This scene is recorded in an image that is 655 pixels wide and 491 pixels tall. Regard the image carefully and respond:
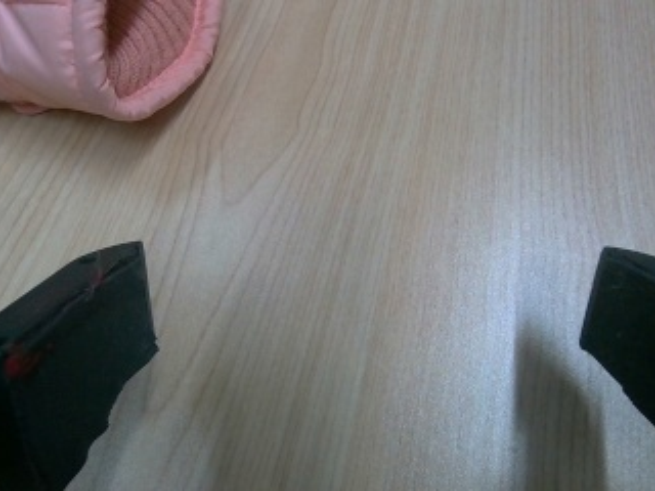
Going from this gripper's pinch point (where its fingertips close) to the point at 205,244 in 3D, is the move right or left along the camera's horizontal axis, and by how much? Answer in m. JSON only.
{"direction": "left", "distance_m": 0.043}

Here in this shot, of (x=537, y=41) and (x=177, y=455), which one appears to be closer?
(x=177, y=455)

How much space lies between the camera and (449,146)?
0.135 meters

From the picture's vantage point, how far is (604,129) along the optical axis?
13.4 cm

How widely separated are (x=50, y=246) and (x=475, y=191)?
0.408ft

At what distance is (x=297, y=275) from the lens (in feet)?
0.389

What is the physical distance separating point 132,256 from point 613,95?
0.486ft

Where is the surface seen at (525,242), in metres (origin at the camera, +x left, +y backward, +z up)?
(-0.053, -0.119, 0.001)

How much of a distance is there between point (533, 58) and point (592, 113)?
2.9 cm

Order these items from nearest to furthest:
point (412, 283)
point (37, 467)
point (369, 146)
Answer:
point (37, 467) < point (412, 283) < point (369, 146)

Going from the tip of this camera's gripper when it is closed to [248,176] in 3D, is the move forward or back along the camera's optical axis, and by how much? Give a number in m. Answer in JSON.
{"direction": "forward", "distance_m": 0.021}

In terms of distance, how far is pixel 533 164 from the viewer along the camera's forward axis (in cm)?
13.0

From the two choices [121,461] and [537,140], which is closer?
[121,461]

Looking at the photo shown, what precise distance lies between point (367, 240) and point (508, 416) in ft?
0.179

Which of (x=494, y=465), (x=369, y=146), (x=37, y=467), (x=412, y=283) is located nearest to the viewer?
(x=37, y=467)

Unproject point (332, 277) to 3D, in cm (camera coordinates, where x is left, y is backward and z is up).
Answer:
(-0.1, -11.8, -0.8)

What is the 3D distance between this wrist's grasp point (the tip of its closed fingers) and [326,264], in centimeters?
1.1

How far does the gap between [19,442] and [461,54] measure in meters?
0.158

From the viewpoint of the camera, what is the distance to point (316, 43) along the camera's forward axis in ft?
0.528

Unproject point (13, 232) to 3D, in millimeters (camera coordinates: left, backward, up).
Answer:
(94, -132, 4)

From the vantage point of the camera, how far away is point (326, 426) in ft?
0.329

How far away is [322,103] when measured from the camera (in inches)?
5.78

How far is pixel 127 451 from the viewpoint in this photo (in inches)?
3.97

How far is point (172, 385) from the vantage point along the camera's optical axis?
0.351 ft

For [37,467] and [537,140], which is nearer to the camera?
[37,467]

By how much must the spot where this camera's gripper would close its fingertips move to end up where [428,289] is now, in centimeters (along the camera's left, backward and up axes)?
(-1.7, -0.1, -0.4)

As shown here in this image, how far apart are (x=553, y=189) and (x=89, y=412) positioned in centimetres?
12.4
